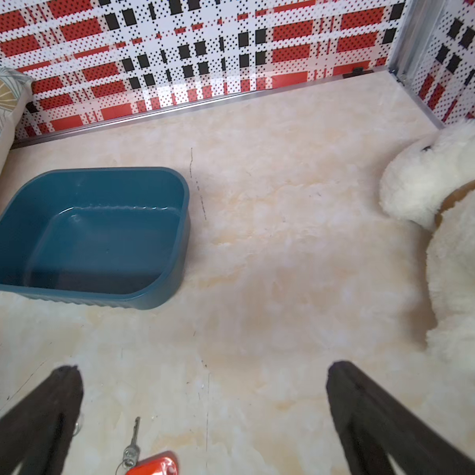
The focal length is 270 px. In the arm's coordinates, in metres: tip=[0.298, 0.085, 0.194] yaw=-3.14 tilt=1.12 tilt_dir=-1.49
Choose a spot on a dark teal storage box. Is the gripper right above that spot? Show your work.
Dark teal storage box: pixel (86, 240)
Spot straight below the gripper: (236, 425)
Error right in the picture ≈ -0.198 m
Error up in the picture ≈ 0.205 m
Picture right, in the arm's axes = (cos(yaw), sin(yaw)) = (cos(-3.14), sin(-3.14)) = (-1.000, -0.002)
Picture up, in the arm's axes = (-sin(yaw), cos(yaw)) = (0.002, -1.000)
Move = error right × picture right + error up × picture up = -0.198 × (-1.000, -0.002) + 0.205 × (0.002, -1.000) = (0.198, -0.205) m
Target = tip + move = (0.298, 0.085) + (0.198, -0.205) = (0.496, -0.120) m
Length of the move = √(0.198² + (-0.205)²) = 0.285 m
Lined up (within 0.02 m)? 0.285 ≥ 0.02, so no
